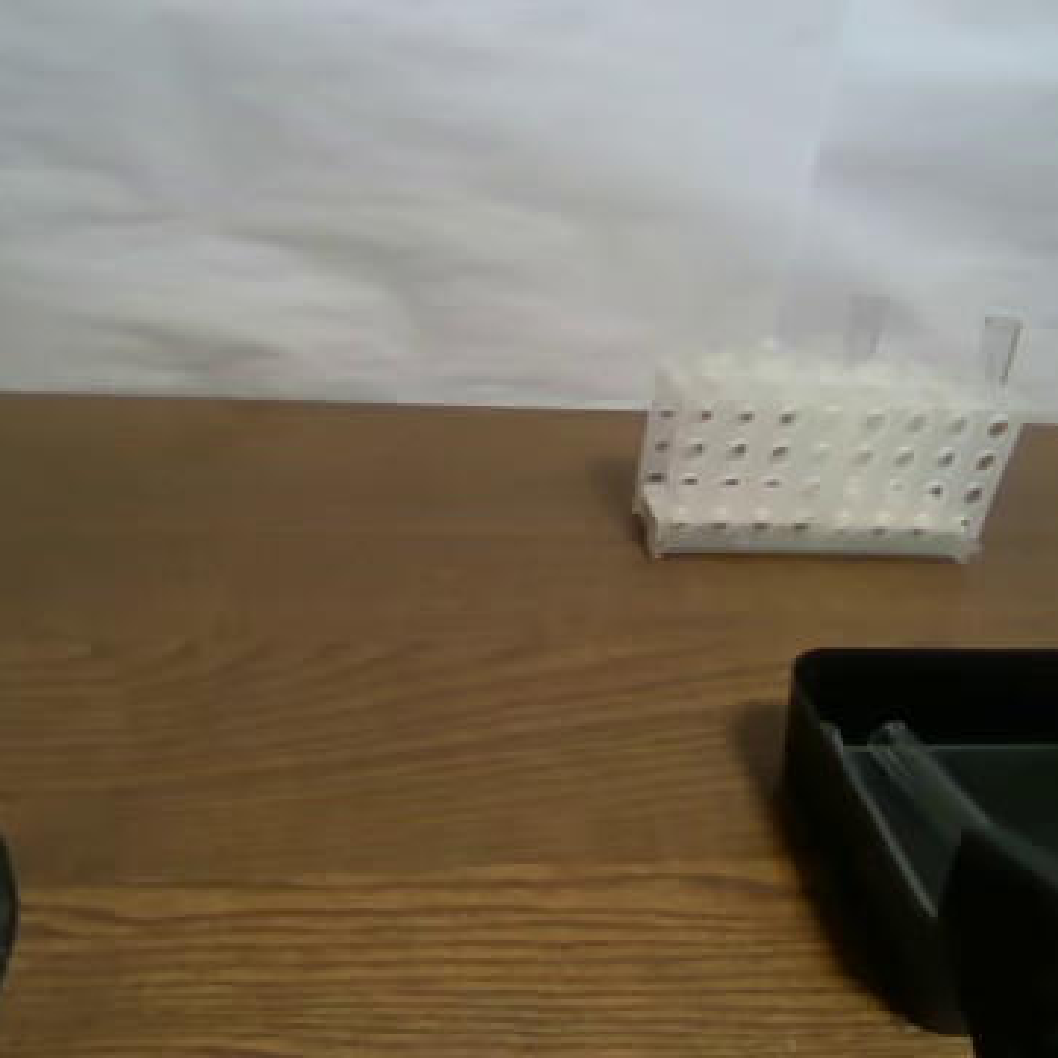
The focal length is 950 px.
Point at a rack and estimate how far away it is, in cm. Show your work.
Pixel: (824, 465)
Opposite edges: (642, 450), (1009, 454)
Apparent span = √((1009 - 642)² + (454 - 450)²) = 367 px
Real span ≈ 18.5 cm
Depth = focal length × real span / apparent span = 950 × 18.5 / 367 = 47.9 cm
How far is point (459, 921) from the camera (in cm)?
29.4
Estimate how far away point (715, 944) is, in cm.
29.4
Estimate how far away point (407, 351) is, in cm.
61.8
